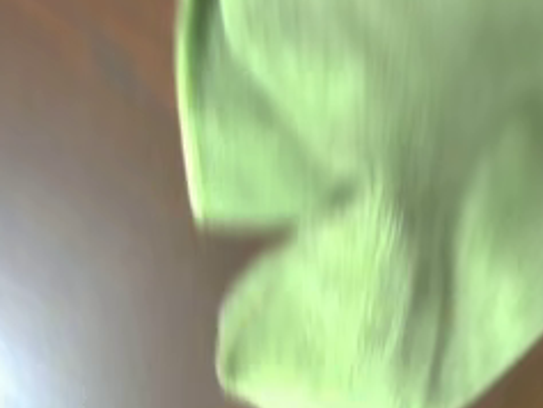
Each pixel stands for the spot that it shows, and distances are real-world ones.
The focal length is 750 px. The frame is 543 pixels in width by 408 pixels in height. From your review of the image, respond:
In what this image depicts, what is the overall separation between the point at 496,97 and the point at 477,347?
0.318 ft

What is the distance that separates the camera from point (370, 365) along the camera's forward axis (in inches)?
11.02

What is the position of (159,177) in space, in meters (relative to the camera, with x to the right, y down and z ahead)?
(-0.038, -0.009, 0.283)

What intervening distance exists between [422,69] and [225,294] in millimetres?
111

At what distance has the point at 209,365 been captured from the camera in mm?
284

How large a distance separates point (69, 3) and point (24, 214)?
2.94 inches

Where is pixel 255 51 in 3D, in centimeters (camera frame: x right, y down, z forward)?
(-0.4, -5.3, 27.1)

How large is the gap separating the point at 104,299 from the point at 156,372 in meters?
0.03

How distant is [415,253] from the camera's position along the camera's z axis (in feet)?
0.92

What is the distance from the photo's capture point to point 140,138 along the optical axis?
0.28 m

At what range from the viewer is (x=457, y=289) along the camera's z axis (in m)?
0.28

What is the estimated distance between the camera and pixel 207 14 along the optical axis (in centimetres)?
27.5

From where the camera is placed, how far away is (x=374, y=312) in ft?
0.92

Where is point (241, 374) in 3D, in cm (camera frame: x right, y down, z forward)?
(-1.0, 6.4, 28.2)

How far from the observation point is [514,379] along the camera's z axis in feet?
0.92

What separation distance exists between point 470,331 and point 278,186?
9.2 centimetres

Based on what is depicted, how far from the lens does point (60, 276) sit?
0.28m
